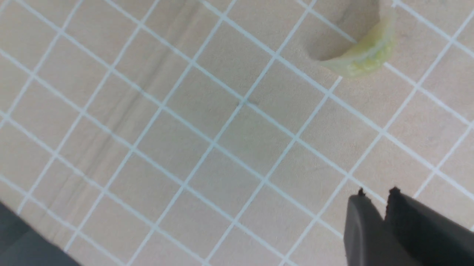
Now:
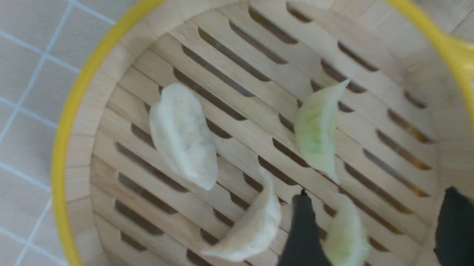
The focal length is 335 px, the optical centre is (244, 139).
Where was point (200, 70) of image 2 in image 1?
out of view
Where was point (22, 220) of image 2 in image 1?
out of view
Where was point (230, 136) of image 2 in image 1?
out of view
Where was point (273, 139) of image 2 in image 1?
out of view
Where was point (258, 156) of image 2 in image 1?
out of view
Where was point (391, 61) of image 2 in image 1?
out of view
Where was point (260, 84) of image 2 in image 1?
out of view
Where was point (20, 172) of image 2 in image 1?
out of view
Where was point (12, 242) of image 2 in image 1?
out of view
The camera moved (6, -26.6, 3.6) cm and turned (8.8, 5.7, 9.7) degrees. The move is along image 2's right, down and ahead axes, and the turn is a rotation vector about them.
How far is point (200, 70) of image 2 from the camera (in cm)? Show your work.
Same point in image 1: out of view, so can't triangulate
Depth by eye ≈ 20.1 cm
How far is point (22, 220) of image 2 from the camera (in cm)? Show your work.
Same point in image 1: out of view, so can't triangulate
Depth by eye ≈ 22.7 cm
